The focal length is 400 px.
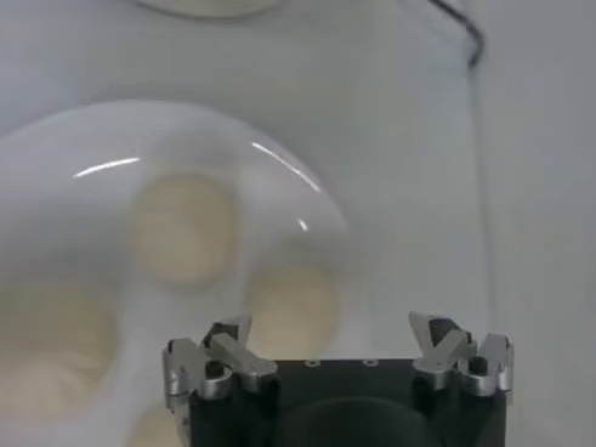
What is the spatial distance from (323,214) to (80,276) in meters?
0.18

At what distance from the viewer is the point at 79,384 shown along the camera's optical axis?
25.8cm

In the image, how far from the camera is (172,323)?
28.3cm

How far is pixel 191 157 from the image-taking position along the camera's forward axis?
0.30 metres

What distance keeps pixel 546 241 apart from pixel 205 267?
0.33m

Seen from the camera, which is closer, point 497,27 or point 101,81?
point 101,81

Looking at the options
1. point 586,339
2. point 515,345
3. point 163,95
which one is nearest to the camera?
point 163,95

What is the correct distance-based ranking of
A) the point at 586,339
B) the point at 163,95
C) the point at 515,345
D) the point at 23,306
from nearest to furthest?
1. the point at 23,306
2. the point at 163,95
3. the point at 586,339
4. the point at 515,345

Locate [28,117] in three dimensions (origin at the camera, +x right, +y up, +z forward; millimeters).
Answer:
(-176, 69, 268)

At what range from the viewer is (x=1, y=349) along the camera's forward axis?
24.5 centimetres

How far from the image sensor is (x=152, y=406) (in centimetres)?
27.2

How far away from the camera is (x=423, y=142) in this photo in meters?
0.39

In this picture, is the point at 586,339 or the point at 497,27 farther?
the point at 497,27

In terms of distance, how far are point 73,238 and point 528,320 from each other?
421 mm

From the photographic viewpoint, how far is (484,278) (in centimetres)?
40.1

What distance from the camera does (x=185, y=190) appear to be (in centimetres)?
29.5

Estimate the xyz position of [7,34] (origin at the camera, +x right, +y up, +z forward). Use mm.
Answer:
(-190, 123, 269)

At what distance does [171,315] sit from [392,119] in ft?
0.85

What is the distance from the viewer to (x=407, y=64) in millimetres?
392

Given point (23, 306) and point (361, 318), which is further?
point (361, 318)

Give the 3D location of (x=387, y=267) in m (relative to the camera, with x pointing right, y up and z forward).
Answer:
(0.081, -0.040, 0.356)

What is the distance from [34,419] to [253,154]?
22.3cm

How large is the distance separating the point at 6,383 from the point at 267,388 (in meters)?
0.19
